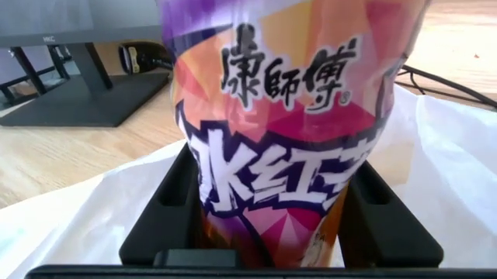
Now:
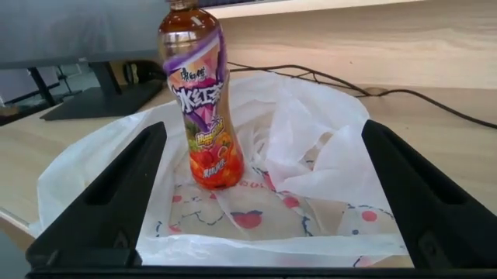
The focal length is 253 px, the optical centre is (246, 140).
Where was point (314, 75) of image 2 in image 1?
[413, 76]
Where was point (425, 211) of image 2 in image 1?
on the gripper
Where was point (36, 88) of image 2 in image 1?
[24, 73]
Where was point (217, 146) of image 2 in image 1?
out of view
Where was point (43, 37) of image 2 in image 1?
out of view
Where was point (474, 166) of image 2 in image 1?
out of view
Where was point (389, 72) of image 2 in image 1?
out of view
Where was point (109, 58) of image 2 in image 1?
[87, 38]
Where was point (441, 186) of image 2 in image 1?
on the gripper
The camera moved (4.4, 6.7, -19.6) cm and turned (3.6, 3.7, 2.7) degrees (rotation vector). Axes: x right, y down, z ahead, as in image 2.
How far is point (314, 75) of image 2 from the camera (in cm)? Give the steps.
Match in image 1: (413, 76)
Lens distortion: small
Without the rotation = (413, 76) rotated by (-3.6, -3.7, -2.7) degrees = (386, 88)
Parallax in x = 386 - 314 = 72 px
Pixels from centre = 386 - 246 = 140 px
Depth = (focal length · move right - pixels from centre · move ahead) / parallax = (253 · 4.4 - 140 · (-19.6)) / 72 = (1113.2 - (-2744)) / 72 = 3857.2 / 72 = 53.6 cm
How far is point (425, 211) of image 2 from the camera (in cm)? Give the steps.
Match in image 1: it moves with the camera, so can't triangulate
Depth ≈ 7.5 cm
